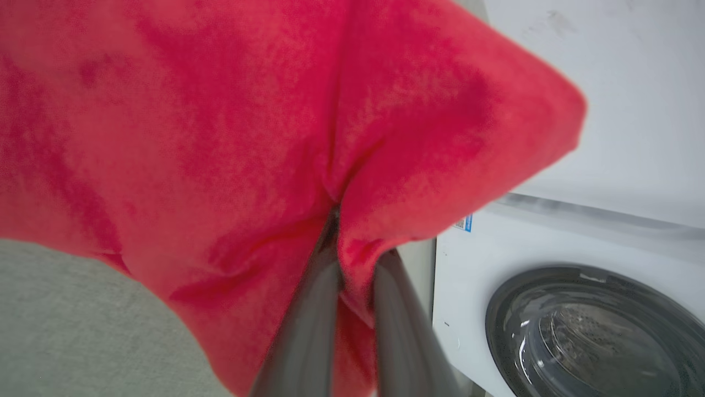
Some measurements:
Looking at this photo, is the surface at [151, 356] farther from the camera than the surface at [619, 170]?
(1) Yes (2) No
2
Tell me how far into the scene the surface at [538, 36] sits, measured from the camera.
(1) 261 mm (2) 1036 mm (3) 413 mm (4) 654 mm
3
Camera-to-surface at [558, 28] range?
(1) 389 mm (2) 1831 mm (3) 844 mm
1
What depth does the camera see the surface at [114, 304] at?
(1) 126 mm (2) 217 mm
1
the depth at the surface at [618, 39]?
(1) 197 mm (2) 357 mm
2
Please give distance of the surface at [619, 170] from the surface at [114, 304].
(1) 133 mm (2) 241 mm (3) 436 mm (4) 790 mm
4
